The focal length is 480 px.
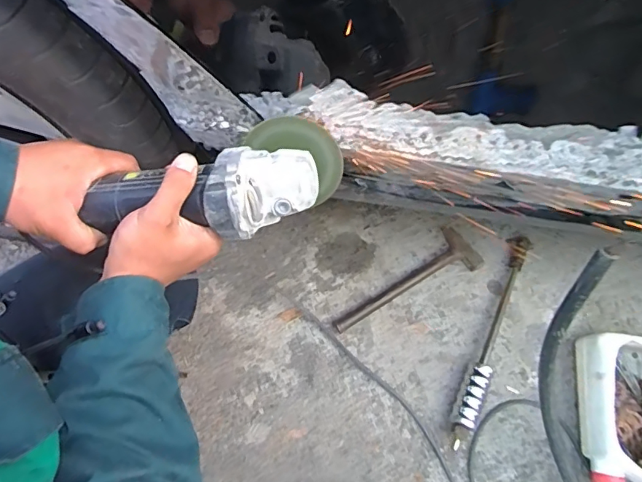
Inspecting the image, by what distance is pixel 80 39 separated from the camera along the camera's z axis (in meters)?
0.446

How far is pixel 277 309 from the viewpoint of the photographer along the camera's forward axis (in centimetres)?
85.3

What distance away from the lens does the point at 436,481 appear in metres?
0.759

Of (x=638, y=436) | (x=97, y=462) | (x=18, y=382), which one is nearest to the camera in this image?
(x=18, y=382)

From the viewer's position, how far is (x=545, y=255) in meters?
0.908

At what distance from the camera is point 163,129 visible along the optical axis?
53.9cm

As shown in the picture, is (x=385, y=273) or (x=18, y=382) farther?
(x=385, y=273)

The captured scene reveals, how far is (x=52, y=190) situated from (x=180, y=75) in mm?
145

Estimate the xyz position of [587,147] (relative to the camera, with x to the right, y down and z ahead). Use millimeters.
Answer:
(234, -83, 428)

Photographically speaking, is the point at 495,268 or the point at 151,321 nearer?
the point at 151,321

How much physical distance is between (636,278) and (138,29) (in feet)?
3.021

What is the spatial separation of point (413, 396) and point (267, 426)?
248mm

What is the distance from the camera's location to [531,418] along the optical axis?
797 mm

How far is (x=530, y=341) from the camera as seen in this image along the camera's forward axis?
2.751 feet

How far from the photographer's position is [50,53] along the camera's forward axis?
430 millimetres

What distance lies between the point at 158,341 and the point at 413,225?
0.626 m

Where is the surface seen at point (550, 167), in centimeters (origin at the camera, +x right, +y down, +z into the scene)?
(21.4, -6.9, 45.2)

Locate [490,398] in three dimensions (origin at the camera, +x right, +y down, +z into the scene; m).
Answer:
(0.283, 0.262, 0.807)

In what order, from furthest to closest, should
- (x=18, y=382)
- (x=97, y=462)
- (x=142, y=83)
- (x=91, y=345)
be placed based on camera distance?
(x=142, y=83)
(x=91, y=345)
(x=97, y=462)
(x=18, y=382)

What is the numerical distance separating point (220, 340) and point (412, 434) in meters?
0.357

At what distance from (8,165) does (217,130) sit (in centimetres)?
18.1

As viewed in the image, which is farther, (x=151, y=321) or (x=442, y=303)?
(x=442, y=303)

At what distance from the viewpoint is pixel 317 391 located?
803 millimetres
